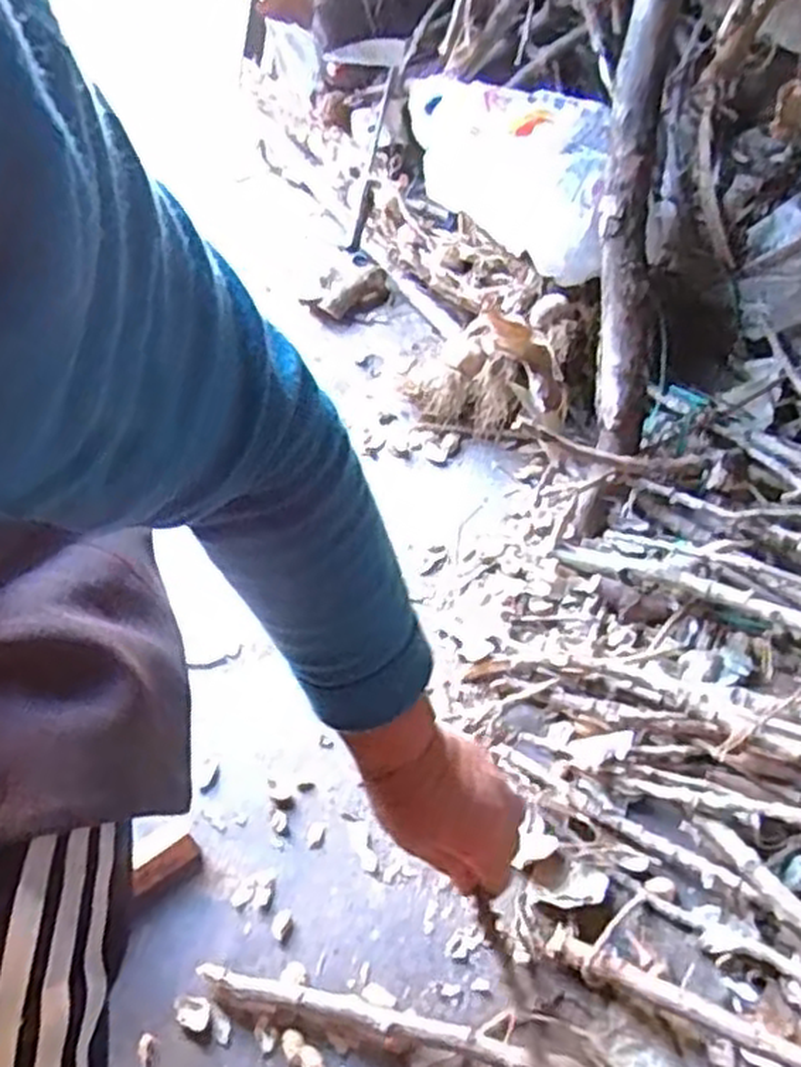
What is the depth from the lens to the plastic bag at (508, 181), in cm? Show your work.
Edge pixels: (559, 93), (559, 285)
Physical size parallel to the image plane ≈ 20.9 cm
Size in pixels = 285 - 93 = 192 px
Focal length ≈ 860 px
Distance = focal length * physical size / size in pixels = 860 * 20.9 / 192 = 93.6 cm
